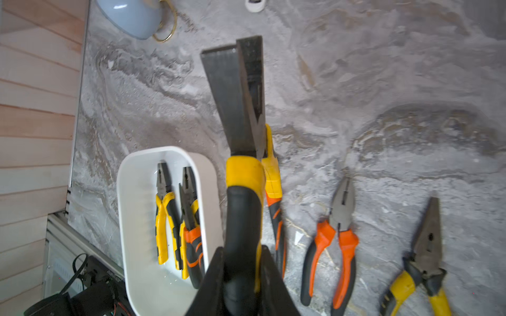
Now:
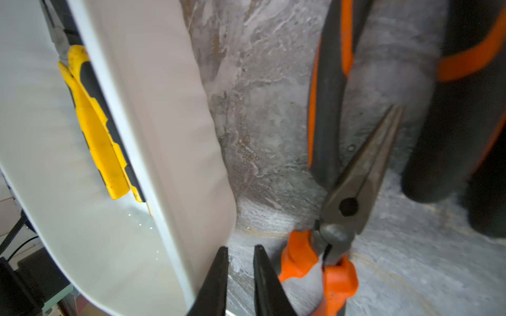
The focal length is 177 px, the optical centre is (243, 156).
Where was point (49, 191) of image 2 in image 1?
[136, 255]
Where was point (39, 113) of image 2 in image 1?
[144, 215]
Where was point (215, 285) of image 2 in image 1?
on the gripper
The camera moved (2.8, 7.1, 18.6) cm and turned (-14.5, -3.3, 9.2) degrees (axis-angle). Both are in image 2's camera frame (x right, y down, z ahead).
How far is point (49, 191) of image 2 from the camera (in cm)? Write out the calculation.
Match in image 1: (136, 255)
Lens distortion: small, but non-square pixels can throw off triangulation
Estimated depth ~ 15.4 cm
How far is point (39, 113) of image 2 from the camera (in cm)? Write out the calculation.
Match in image 1: (144, 215)
Lens distortion: small
Corrected for the turn = (144, 215) rotated by (14.5, 3.3, -9.2) degrees = (168, 180)
Parallax in x = 168 - 39 = 129 px
Pixels from centre = 168 - 243 = -75 px
Depth = (focal length * move right - pixels from centre * move ahead) / parallax = (177 * 2.8 - (-75) * 18.6) / 129 = (495.6 - (-1395)) / 129 = 1890.6 / 129 = 14.7 cm
